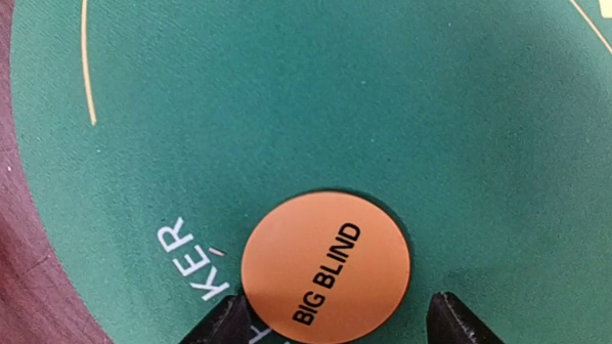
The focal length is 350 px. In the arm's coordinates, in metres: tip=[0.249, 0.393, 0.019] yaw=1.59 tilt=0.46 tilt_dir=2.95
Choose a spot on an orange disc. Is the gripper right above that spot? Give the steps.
Orange disc: pixel (325, 263)
Where the gripper would land: (337, 313)
Offset right in the image ≈ -0.003 m
Offset up in the image ≈ 0.017 m
Image right, in the arm's axes = (cos(yaw), sin(yaw)) = (cos(1.59), sin(1.59)) = (-0.019, 1.000)
Image up, in the arm's axes = (-sin(yaw), cos(yaw)) = (-1.000, -0.019)
Move = offset right · image right + offset up · image up = -0.003 · (-0.019, 1.000) + 0.017 · (-1.000, -0.019) = (-0.017, -0.003) m
Target = tip + move = (0.249, 0.393) + (-0.017, -0.003) = (0.232, 0.390) m
Distance to move = √((-0.017)² + (-0.003)²) = 0.017 m
Lined up (within 0.02 m)? 0.017 < 0.02, so yes
